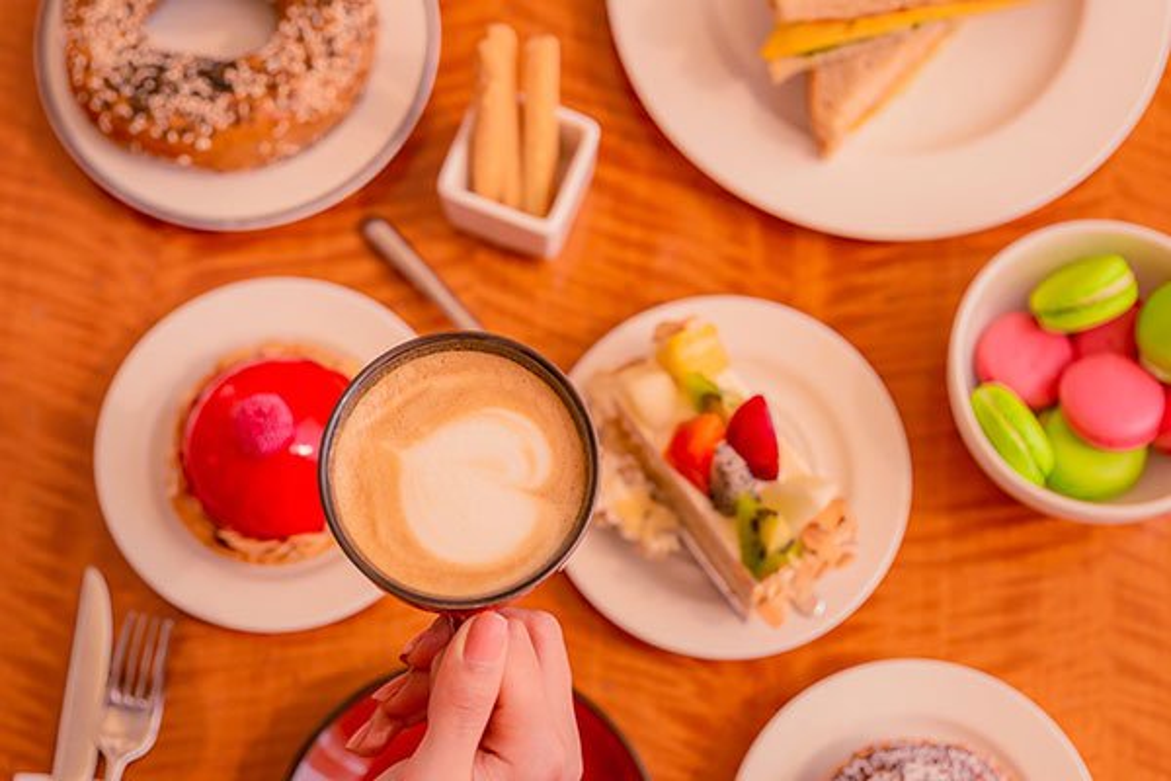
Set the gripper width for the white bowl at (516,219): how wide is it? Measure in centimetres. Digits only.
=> 6.9
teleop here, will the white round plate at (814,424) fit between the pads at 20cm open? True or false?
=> true
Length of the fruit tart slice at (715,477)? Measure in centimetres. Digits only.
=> 12.8
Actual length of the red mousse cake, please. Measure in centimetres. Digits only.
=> 8.9
